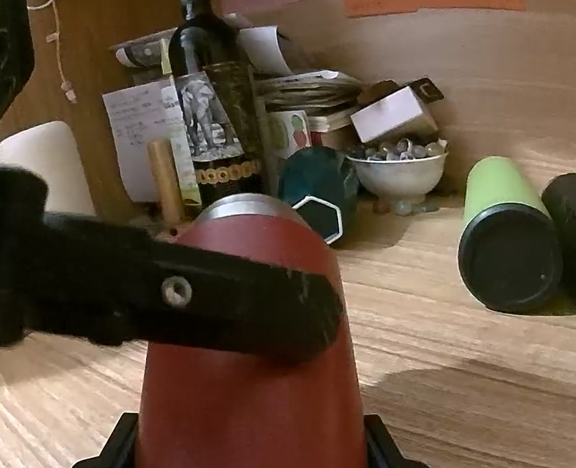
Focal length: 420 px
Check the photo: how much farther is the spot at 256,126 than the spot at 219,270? 34.0 cm
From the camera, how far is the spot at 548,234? 19.8 cm
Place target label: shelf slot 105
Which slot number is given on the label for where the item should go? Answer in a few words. Shelf slot 105
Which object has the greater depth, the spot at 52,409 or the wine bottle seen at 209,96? the wine bottle seen at 209,96
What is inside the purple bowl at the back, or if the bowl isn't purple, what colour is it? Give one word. White
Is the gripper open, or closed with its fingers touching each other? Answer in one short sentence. The gripper is open, with its fingers apart around the red object.
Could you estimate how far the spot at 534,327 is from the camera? 20.6 cm
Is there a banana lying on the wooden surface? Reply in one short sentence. No, there is no banana on the wooden surface.
